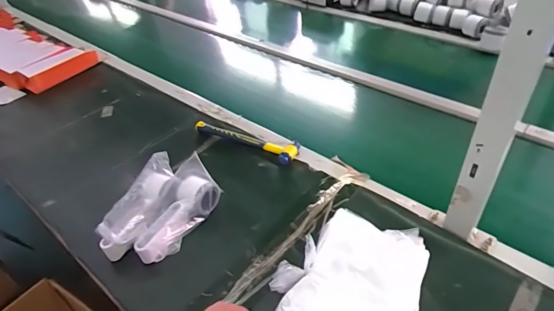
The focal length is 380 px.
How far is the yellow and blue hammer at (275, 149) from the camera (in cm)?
81.1
